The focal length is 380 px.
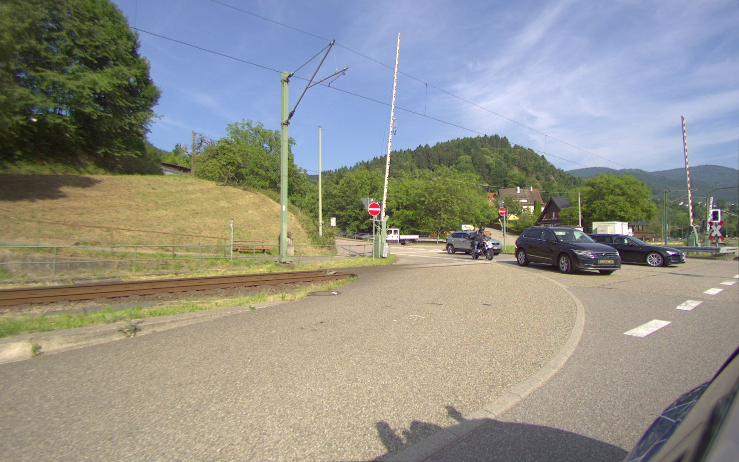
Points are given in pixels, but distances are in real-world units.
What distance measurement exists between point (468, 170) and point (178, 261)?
52.2m

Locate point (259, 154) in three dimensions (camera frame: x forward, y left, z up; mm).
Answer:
(49653, 13682, 8987)

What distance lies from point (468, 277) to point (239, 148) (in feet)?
125

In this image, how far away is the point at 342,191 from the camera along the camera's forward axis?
259 feet

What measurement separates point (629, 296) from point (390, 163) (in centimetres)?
1305

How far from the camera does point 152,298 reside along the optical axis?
8.08 m

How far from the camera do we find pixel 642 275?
13.1m

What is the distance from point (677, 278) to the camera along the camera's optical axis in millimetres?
12120

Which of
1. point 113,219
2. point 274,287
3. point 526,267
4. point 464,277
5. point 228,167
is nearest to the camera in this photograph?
point 274,287

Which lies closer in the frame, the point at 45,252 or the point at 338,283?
the point at 338,283

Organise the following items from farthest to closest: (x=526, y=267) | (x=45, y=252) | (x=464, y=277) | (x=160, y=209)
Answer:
(x=160, y=209), (x=526, y=267), (x=45, y=252), (x=464, y=277)

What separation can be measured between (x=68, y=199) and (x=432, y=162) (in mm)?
47572

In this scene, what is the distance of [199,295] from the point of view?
867 cm

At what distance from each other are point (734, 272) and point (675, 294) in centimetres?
837

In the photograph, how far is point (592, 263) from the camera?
41.8 feet

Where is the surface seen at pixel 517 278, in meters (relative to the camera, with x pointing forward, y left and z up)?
(11.37, -4.53, -1.48)

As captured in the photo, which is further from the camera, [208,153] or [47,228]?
[208,153]

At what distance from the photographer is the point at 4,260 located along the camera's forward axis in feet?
37.9

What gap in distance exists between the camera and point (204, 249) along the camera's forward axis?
51.1 feet

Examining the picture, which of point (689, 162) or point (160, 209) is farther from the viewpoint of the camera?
point (689, 162)

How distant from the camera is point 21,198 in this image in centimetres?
1770

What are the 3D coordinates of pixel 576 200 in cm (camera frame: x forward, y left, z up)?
(6826, -3781, 446)

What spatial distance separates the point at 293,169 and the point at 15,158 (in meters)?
26.2
